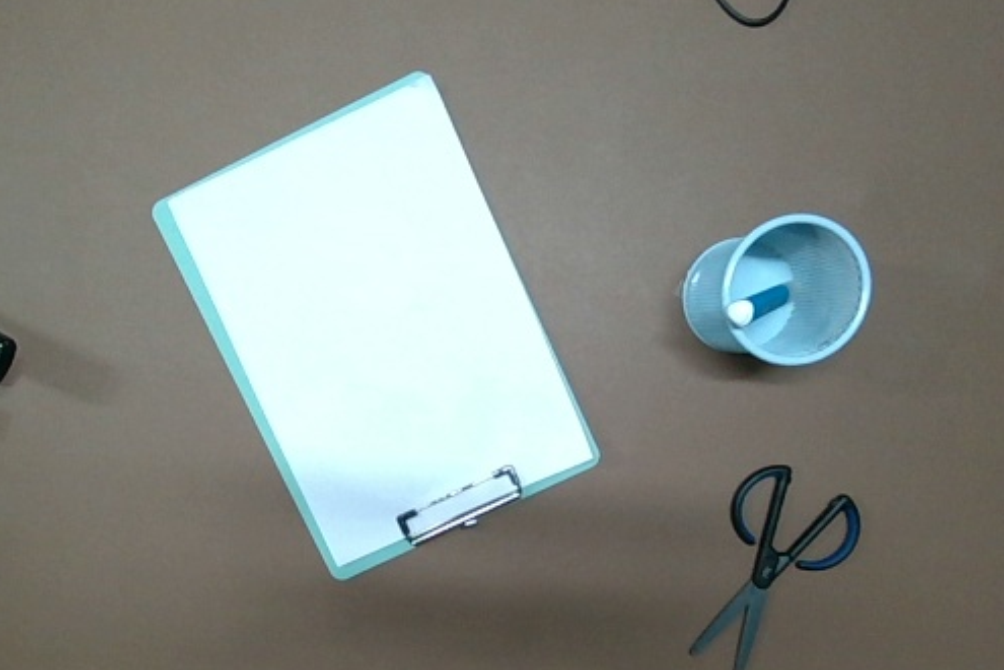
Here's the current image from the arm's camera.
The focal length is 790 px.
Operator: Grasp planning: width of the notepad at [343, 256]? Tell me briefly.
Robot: Roughly 0.220 meters.
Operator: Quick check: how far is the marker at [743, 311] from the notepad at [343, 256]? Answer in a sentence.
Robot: I'd say 0.279 meters.
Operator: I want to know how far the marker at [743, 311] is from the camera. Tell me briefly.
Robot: Estimated at 0.457 meters.
